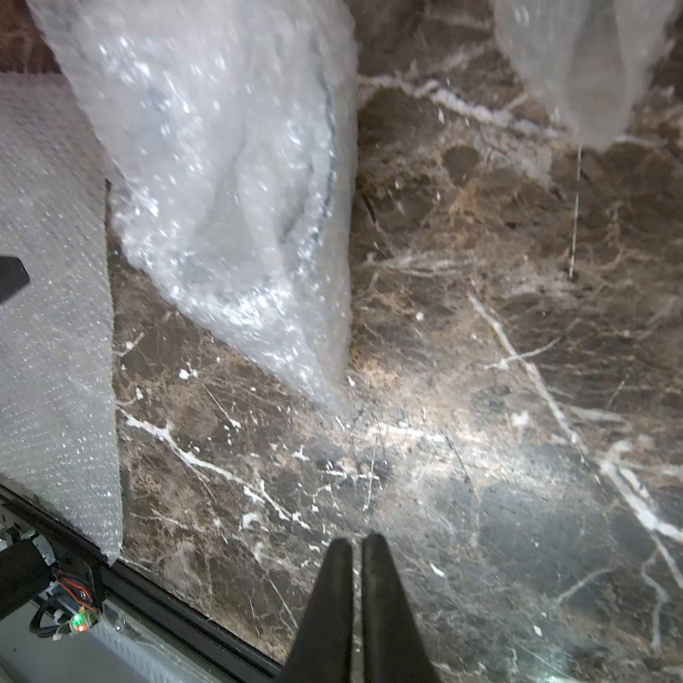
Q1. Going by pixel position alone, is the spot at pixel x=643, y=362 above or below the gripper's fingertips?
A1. above

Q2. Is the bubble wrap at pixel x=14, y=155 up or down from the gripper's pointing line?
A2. up

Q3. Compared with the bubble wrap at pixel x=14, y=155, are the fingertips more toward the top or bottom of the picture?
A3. bottom

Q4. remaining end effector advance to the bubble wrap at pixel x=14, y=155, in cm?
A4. 30.3 centimetres

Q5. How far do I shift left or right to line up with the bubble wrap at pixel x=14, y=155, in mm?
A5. left: 304 millimetres

